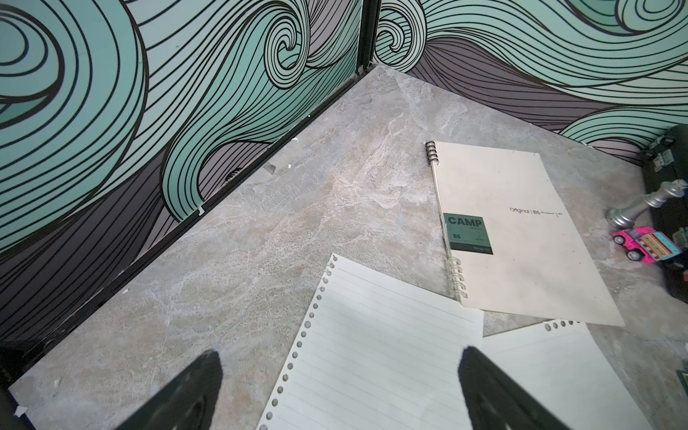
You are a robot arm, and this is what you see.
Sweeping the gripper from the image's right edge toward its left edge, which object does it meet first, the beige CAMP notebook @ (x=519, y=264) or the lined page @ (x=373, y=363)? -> The beige CAMP notebook
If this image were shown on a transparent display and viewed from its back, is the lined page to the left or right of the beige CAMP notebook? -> Right
